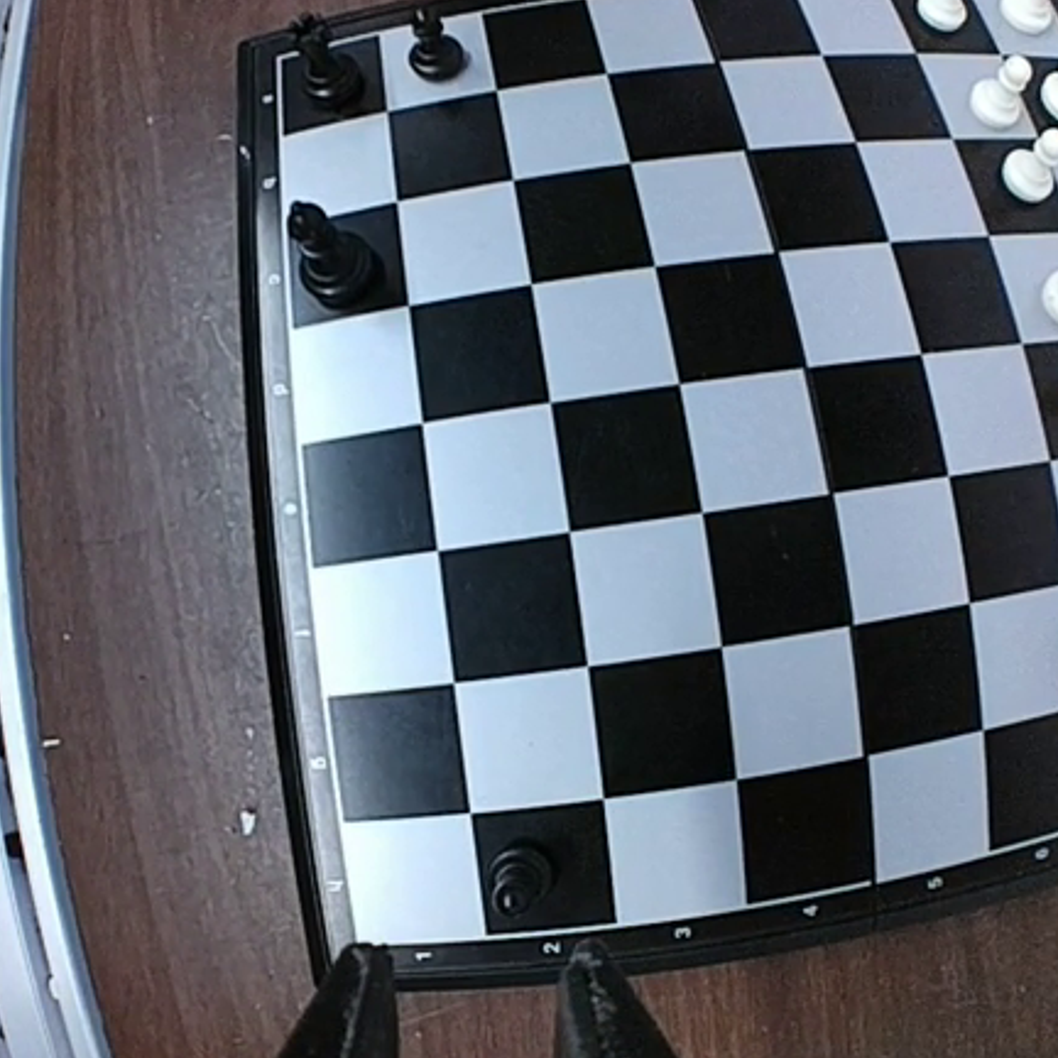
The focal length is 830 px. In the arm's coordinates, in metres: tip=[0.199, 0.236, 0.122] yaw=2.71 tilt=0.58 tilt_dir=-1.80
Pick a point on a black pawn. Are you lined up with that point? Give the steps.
Black pawn: pixel (520, 877)
Spot straight below the gripper: (526, 829)
Error right in the image ≈ -0.001 m
Error up in the image ≈ -0.009 m
Image right, in the arm's axes = (cos(yaw), sin(yaw)) = (cos(2.71), sin(2.71)) = (-0.908, 0.418)
Image up, in the arm's axes = (-sin(yaw), cos(yaw)) = (-0.418, -0.908)
Move = error right · image right + error up · image up = -0.001 · (-0.908, 0.418) + (-0.009) · (-0.418, -0.908) = (0.005, 0.008) m
New position = tip + move = (0.199, 0.236) + (0.005, 0.008) = (0.204, 0.244) m
Distance to move = √(0.005² + 0.008²) = 0.009 m
Lined up (within 0.02 m)? 0.009 < 0.02, so yes
